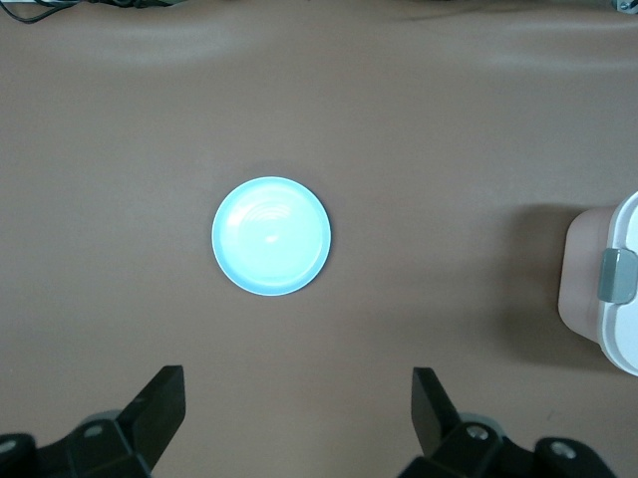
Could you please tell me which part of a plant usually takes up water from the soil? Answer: The roots
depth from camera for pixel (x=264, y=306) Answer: approx. 25 in
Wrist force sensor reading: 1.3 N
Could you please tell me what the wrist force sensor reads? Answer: 1.3 N
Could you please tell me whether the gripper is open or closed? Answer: The gripper is open.
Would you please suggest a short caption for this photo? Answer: Light blue plate between open gripper fingers
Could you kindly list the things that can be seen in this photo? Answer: Round light blue plate, pale container with grey clasp, black gripper fingers, dark cables, plain beige-grey surface
